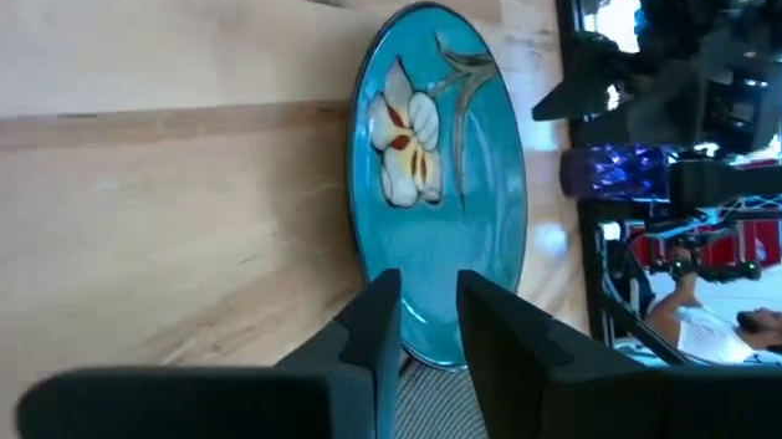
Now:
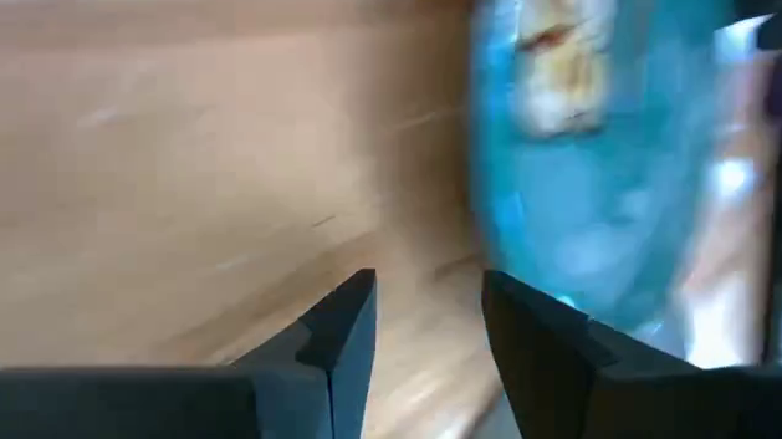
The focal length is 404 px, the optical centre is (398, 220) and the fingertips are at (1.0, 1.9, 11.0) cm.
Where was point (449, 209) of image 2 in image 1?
[339, 251]
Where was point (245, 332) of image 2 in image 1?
[193, 336]
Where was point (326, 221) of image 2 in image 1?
[249, 260]
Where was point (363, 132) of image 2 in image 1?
[274, 201]
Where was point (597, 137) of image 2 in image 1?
[438, 206]
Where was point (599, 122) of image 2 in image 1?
[437, 196]
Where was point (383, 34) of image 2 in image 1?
[290, 135]
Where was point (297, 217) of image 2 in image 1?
[229, 257]
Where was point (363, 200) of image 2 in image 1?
[274, 247]
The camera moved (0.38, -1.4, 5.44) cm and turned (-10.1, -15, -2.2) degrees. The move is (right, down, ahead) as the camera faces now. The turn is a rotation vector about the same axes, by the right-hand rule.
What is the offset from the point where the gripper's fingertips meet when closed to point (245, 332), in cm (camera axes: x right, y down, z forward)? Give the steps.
In image 1: (193, 336)
Lens distortion: small
Without the rotation = (193, 336) rotated by (10.1, 15, 2.2) degrees = (315, 250)
Parallax in y = 250 − 332 = -82 px
Pixels from centre = 250 − 220 = 30 px
Depth = (focal length × move down − pixels from centre × move ahead) / parallax = (404 × (-1.4) − 30 × 5.44) / (-82) = (-565.6 − 163.2) / (-82) = -728.8 / (-82) = 8.9 cm
Right of the camera = (x − centre x) × depth / focal length = (245 − 398) × 8.9 / 404 = -3.4 cm
Down from the camera = (y − centre y) × depth / focal length = (332 − 220) × 8.9 / 404 = 2.5 cm
From the fingertips = (right, down, depth) − fingertips = (-3.4, 2.5, 8.9) − (1.0, 1.9, 11.0) = (-4.4, 0.6, -2.1) cm
If I closed now, would that point be between the fingertips? maybe
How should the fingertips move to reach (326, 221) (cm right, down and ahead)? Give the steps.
In image 1: (249, 260)
Lens distortion: small
Without the rotation = (249, 260) rotated by (10.1, 15, 2.2) degrees = (361, 185)
Parallax in y = 185 − 221 = -36 px
Pixels from centre = 185 − 220 = -35 px
Depth = (focal length × move down − pixels from centre × move ahead) / parallax = (404 × (-1.4) − (-35) × 5.44) / (-36) = (-565.6 − (-190.4)) / (-36) = -375.2 / (-36) = 10.4 cm
Right of the camera = (x − centre x) × depth / focal length = (326 − 398) × 10.4 / 404 = -1.9 cm
Down from the camera = (y − centre y) × depth / focal length = (221 − 220) × 10.4 / 404 = 0.0 cm
From the fingertips = (right, down, depth) − fingertips = (-1.9, 0.0, 10.4) − (1.0, 1.9, 11.0) = (-2.9, -1.9, -0.6) cm
If I closed now, would that point be between the fingertips? no
